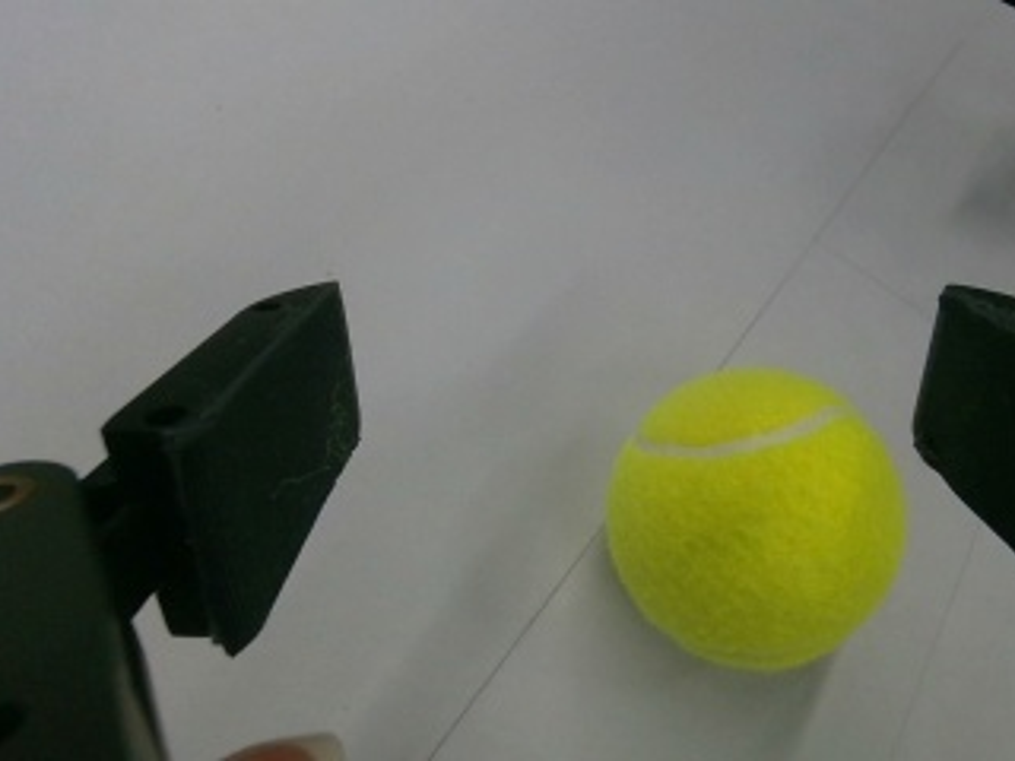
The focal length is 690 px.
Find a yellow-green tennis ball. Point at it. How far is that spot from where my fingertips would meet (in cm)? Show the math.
Where the fingertips would meet: pixel (623, 351), depth ≈ 10.8 cm
Yellow-green tennis ball: pixel (753, 496), depth ≈ 13.1 cm
Ahead = object depth − fingertip depth = 13.1 − 10.8 = 2.3 cm
Right of the fingertips ≈ 2.6 cm
Down from the fingertips ≈ 2.7 cm
Total distance = √(ahead² + right² + down²) = √(2.3² + 2.6² + 2.7²) = 4.4 cm
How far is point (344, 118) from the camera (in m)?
0.242
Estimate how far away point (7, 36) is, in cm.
23.3
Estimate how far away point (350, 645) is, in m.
0.160
